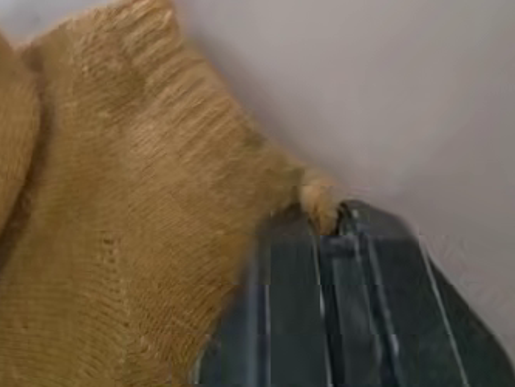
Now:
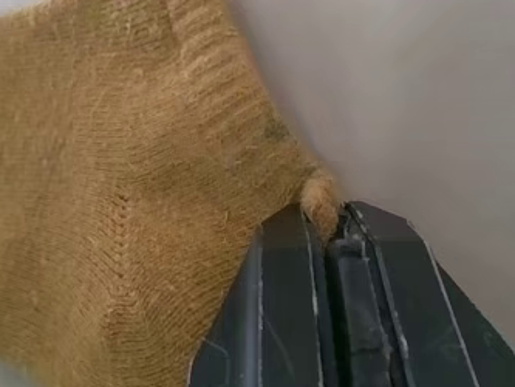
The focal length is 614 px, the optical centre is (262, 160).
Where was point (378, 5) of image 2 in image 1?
[513, 240]
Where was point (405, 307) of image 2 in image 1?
on the gripper
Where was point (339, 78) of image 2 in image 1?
hidden
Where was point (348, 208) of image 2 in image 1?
on the gripper
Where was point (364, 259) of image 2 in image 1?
on the gripper
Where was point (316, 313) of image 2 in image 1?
on the gripper
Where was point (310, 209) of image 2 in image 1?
on the gripper
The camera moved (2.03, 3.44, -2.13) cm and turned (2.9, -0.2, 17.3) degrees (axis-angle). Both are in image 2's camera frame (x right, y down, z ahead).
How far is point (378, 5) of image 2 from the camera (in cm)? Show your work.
Same point in image 1: (513, 240)
Lens distortion: small
Corrected for the turn = (513, 240) rotated by (-2.9, 0.2, -17.3) degrees = (534, 192)
Parallax in y = 192 − 5 = 187 px
Pixels from centre = 192 − 160 = 32 px
Depth = (focal length × move down − pixels from centre × move ahead) ÷ parallax = (614 × 3.44 − 32 × (-2.13)) ÷ 187 = (2112.16 − (-68.16)) ÷ 187 = 2180.32 ÷ 187 = 11.7 cm
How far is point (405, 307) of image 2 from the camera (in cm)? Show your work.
Same point in image 1: it moves with the camera, so can't triangulate
Depth ≈ 6.7 cm
